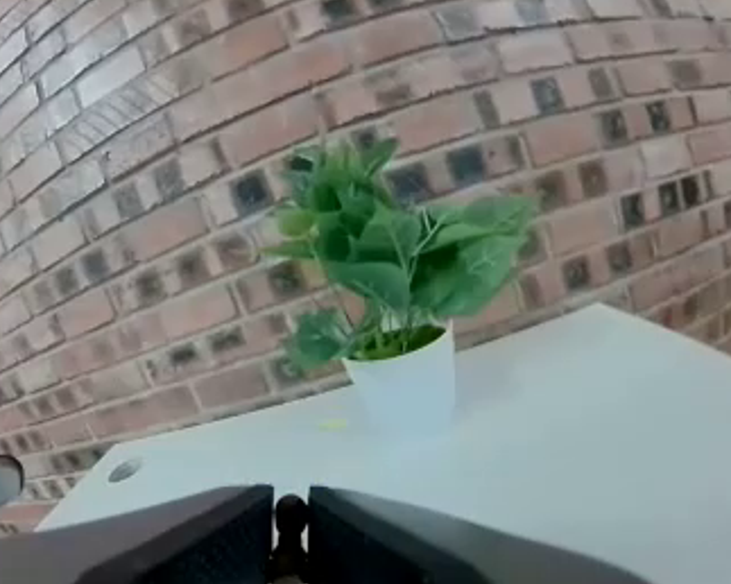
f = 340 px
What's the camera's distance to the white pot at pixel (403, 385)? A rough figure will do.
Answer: approximately 11in
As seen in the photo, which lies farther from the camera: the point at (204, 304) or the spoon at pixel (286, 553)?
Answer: the point at (204, 304)
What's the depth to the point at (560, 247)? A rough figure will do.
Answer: approximately 18in
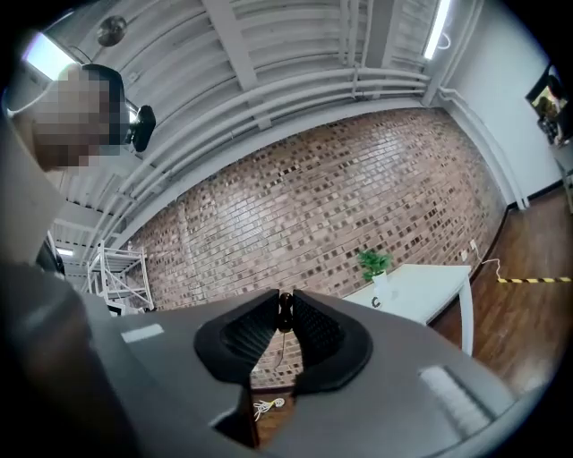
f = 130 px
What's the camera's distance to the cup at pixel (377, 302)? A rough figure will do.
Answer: approximately 22in
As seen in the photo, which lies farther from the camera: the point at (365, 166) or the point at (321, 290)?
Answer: the point at (365, 166)
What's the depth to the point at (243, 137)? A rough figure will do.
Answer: approximately 55in
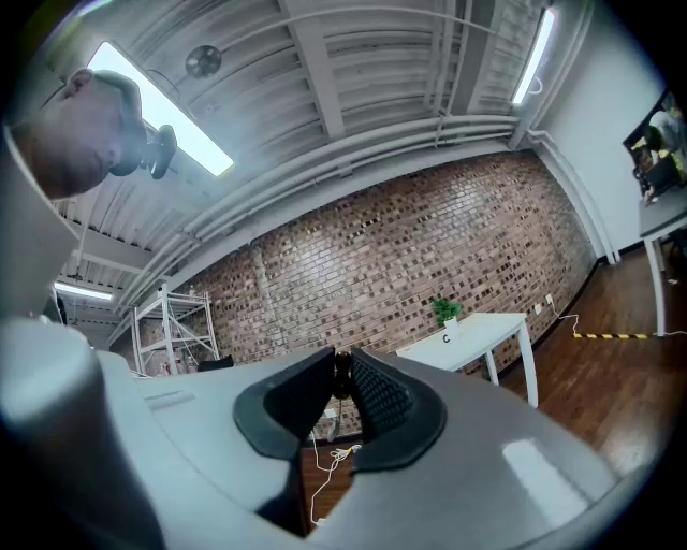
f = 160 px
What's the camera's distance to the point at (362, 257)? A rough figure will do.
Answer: approximately 59in
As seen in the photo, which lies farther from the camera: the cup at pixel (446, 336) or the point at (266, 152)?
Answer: the point at (266, 152)
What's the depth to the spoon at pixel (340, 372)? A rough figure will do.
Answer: approximately 4in
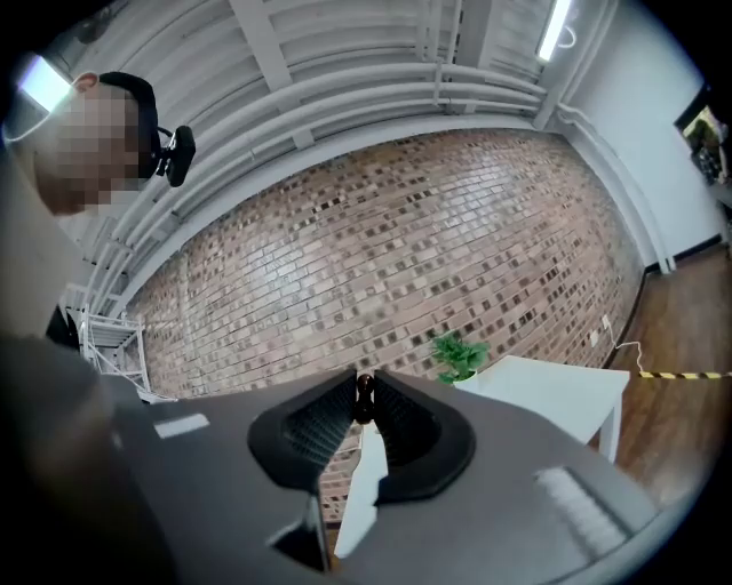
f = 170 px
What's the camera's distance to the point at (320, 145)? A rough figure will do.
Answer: approximately 44in
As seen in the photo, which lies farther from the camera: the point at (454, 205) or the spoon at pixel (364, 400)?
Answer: the point at (454, 205)
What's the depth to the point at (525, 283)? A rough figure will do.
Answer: approximately 31in
